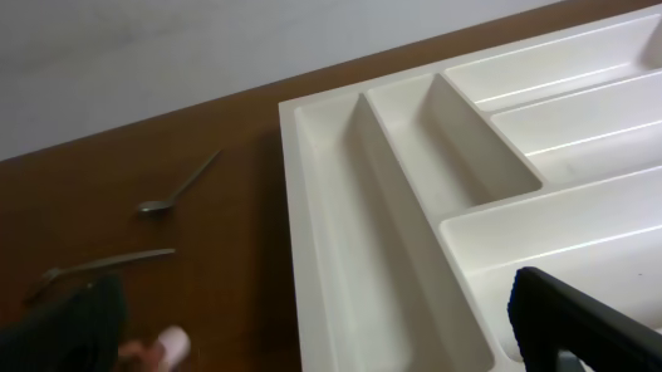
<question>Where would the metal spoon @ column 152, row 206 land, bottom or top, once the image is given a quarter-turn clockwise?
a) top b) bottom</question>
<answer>a</answer>
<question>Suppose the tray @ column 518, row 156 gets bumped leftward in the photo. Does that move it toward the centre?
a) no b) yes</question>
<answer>b</answer>
